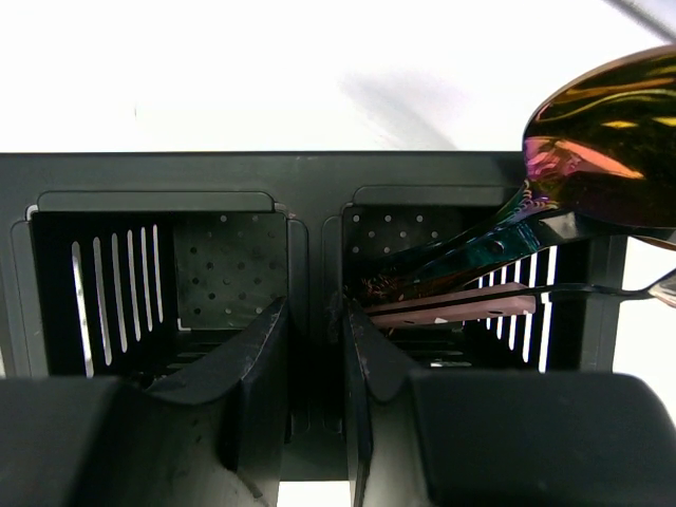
By how much, and which way, is the shiny rainbow spoon at x=613, y=137 off to the side of the gripper? (Unit: cm) Reply in plain English. 7.0 cm to the right to line up with the shiny rainbow spoon at x=613, y=137.
